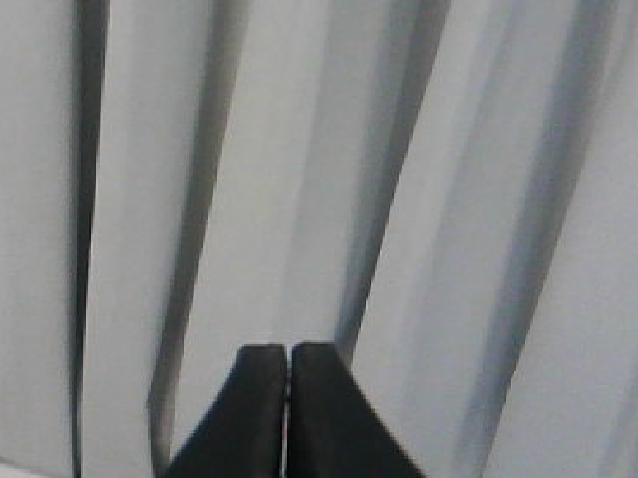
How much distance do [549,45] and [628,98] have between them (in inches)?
2.34

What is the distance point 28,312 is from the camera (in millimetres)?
679

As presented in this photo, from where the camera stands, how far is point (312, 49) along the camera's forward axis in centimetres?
55.0

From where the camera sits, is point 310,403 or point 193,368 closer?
point 310,403

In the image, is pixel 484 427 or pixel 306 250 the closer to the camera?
pixel 306 250

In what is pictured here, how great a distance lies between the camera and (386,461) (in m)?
0.08

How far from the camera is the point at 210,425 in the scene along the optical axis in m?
0.09

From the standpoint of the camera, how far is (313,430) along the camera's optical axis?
3.54 inches

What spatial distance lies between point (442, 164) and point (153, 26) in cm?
21.5

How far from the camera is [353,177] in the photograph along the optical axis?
594 mm

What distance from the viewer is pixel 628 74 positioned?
53.9 cm

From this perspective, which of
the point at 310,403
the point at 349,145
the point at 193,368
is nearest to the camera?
the point at 310,403

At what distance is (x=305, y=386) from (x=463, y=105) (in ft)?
1.55

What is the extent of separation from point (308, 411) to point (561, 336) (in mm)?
530

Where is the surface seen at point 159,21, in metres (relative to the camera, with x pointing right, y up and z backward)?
(-0.108, 0.147, -0.564)

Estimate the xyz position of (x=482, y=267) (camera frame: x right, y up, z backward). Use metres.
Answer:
(0.115, -0.020, -0.603)

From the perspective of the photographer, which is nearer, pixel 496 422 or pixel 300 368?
pixel 300 368

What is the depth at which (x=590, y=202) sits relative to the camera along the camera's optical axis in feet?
1.85

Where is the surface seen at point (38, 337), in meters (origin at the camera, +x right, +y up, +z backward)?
(-0.229, -0.081, -0.691)

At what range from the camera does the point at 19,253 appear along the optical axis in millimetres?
654

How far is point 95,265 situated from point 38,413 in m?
0.17

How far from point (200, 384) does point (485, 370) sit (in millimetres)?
221

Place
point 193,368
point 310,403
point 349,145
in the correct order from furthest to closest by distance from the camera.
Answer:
point 193,368
point 349,145
point 310,403
